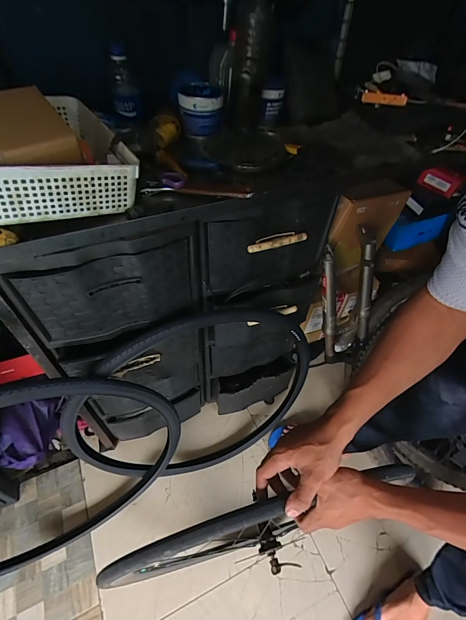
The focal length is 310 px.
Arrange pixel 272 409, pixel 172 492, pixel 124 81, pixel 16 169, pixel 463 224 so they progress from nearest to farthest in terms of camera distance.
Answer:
pixel 463 224, pixel 16 169, pixel 124 81, pixel 172 492, pixel 272 409

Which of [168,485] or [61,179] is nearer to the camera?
[61,179]

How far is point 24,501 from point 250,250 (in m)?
1.045

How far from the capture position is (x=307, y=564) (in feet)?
2.994

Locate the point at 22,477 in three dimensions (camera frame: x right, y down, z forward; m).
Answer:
(-0.676, 0.538, 1.009)

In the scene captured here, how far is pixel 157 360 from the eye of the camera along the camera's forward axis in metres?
0.726

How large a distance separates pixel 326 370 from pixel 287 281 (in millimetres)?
626

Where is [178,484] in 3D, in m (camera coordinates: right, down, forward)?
(-0.178, 0.569, 1.023)

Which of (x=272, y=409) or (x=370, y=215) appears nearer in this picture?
(x=370, y=215)

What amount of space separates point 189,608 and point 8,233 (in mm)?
1016

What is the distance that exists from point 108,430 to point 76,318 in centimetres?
55.2

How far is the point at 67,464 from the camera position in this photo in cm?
105.5

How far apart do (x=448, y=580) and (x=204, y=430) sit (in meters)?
0.759

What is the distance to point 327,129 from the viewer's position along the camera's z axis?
0.803 meters

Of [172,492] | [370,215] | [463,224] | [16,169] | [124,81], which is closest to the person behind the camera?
[463,224]

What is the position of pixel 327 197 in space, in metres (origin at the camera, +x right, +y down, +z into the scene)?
(0.199, -0.237, 0.664)

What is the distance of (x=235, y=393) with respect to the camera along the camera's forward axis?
1031mm

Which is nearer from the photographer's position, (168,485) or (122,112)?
(122,112)

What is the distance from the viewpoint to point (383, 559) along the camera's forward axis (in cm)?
91.3

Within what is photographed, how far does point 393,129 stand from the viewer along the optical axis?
770 mm

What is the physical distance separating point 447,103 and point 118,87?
75.8cm

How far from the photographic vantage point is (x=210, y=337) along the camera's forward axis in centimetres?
88.7

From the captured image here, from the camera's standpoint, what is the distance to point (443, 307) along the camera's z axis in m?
0.405
